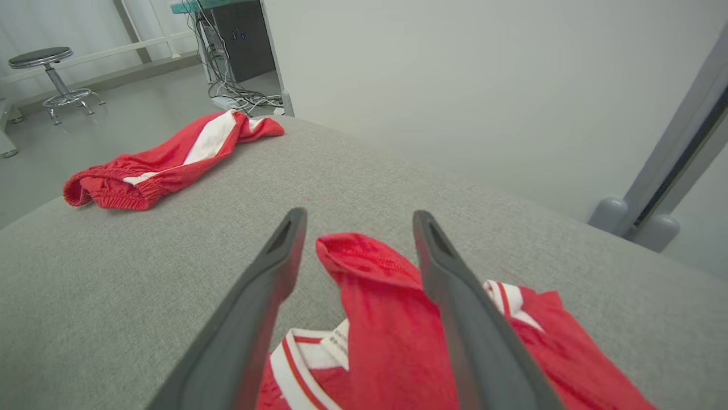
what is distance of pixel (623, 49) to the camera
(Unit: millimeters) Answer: 341 mm
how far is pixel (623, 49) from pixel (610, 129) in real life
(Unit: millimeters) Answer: 107 mm
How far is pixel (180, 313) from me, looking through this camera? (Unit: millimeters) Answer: 197 mm
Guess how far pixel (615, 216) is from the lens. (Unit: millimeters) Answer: 436 mm
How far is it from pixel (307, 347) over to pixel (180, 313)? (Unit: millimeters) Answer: 103 mm
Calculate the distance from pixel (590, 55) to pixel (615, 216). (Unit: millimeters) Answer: 255 mm
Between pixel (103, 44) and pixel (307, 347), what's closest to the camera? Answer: Pixel (307, 347)
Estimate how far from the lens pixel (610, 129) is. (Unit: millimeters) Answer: 392 mm
